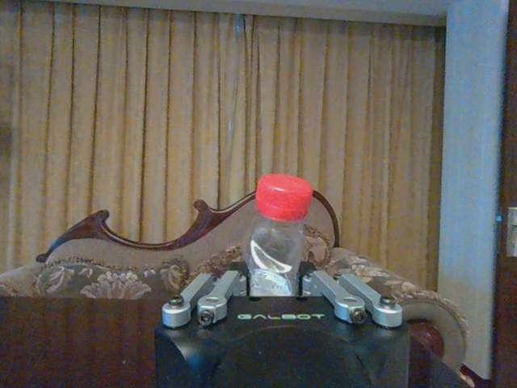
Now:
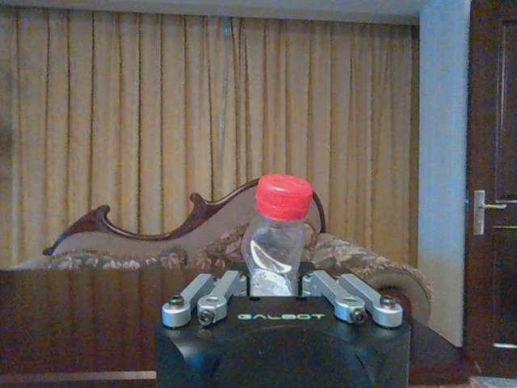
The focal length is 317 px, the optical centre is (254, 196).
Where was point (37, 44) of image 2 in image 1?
[41, 38]
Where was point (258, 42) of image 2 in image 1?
[271, 41]
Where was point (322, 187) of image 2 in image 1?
[336, 198]
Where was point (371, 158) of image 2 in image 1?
[389, 167]
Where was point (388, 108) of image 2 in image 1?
[408, 114]
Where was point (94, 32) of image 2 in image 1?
[101, 27]
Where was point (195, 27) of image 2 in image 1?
[205, 24]
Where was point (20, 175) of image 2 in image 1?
[19, 175]
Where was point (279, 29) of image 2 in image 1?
[293, 28]
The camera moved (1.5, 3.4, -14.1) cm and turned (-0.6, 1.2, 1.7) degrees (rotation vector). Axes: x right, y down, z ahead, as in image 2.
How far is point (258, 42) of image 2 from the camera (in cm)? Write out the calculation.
In image 1: (271, 41)
Lens distortion: small
Corrected for the turn = (271, 41) rotated by (0.6, -1.2, -1.7) degrees = (260, 37)
Parallax in y = 37 - 42 = -5 px, too small to triangulate
Depth by eye ≈ 249.6 cm
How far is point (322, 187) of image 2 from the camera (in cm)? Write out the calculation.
In image 1: (336, 198)
Lens distortion: small
Corrected for the turn = (336, 198) rotated by (0.6, -1.2, -1.7) degrees = (329, 192)
Parallax in x = 329 - 322 = 7 px, too small to triangulate
Depth by eye ≈ 256.1 cm
